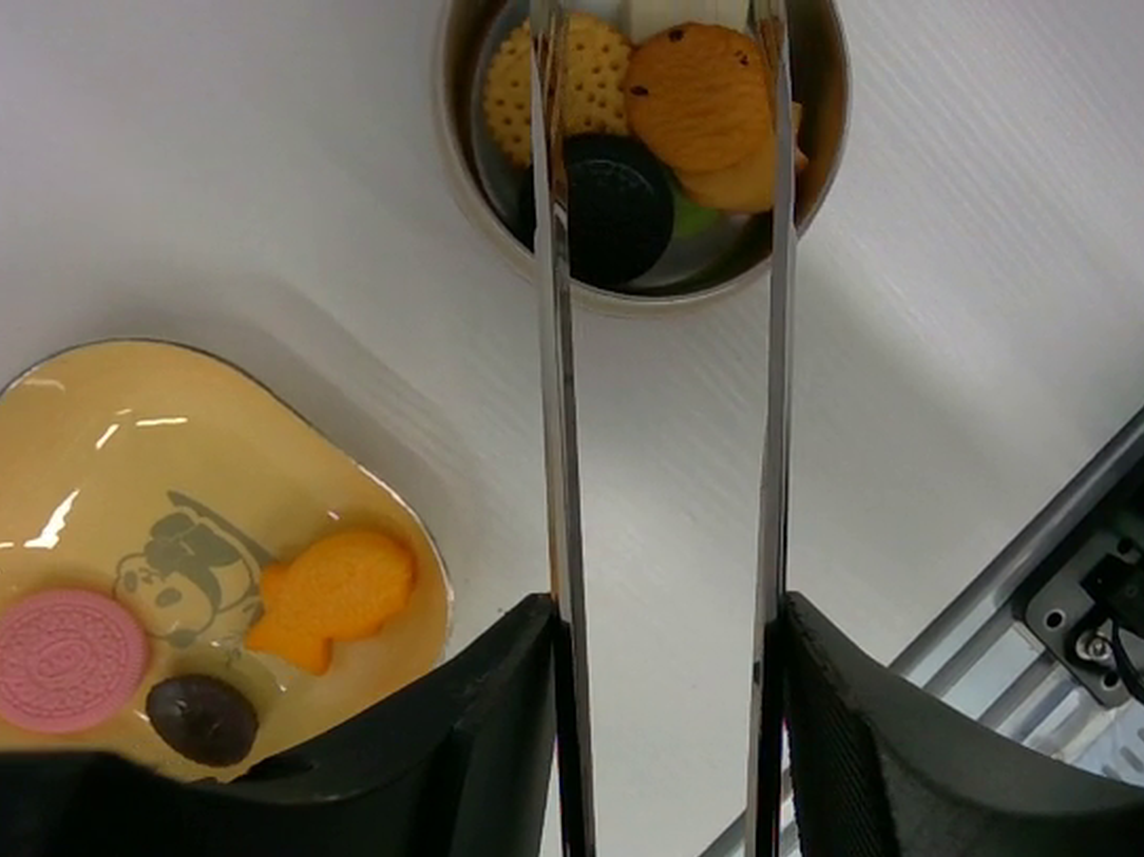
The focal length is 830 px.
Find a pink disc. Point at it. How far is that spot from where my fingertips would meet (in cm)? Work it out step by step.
Where the fingertips would meet: pixel (664, 614), depth ≈ 14.9 cm
Pink disc: pixel (64, 655), depth ≈ 25.8 cm
Ahead = object depth − fingertip depth = 25.8 − 14.9 = 10.9 cm
Right of the fingertips ≈ -18.9 cm
Down from the fingertips ≈ 2.8 cm
Total distance = √(ahead² + right² + down²) = √(10.9² + (-18.9)² + 2.8²) = 22.0 cm
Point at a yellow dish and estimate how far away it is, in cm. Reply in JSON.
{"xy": [144, 475], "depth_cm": 26.3}
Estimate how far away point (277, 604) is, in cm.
26.8
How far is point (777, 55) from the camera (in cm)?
24.0
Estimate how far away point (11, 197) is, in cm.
24.3
